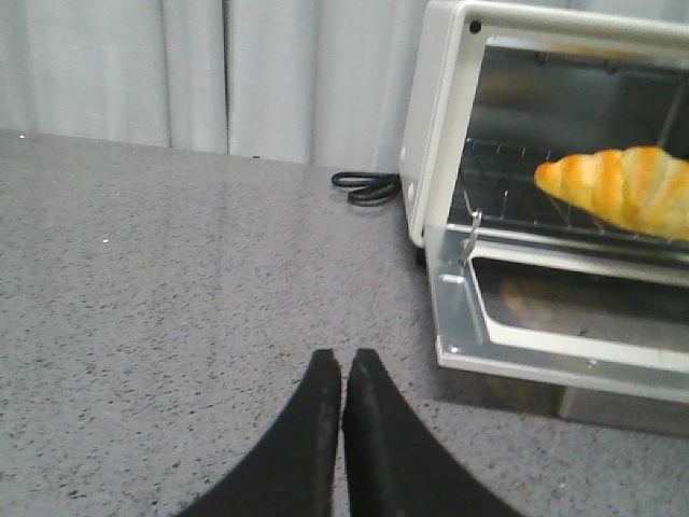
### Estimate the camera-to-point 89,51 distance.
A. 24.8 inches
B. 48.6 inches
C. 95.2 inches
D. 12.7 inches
A. 24.8 inches

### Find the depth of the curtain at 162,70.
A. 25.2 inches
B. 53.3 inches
A. 25.2 inches

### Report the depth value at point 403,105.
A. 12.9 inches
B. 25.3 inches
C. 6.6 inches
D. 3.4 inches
B. 25.3 inches

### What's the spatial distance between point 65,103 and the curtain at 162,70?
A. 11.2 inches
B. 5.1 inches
B. 5.1 inches

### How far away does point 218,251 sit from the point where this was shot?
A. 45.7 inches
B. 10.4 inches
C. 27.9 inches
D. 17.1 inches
D. 17.1 inches

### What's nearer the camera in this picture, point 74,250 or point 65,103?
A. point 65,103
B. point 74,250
B. point 74,250

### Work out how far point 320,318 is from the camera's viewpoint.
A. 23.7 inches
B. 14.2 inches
B. 14.2 inches

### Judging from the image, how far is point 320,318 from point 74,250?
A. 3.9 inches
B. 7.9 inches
B. 7.9 inches

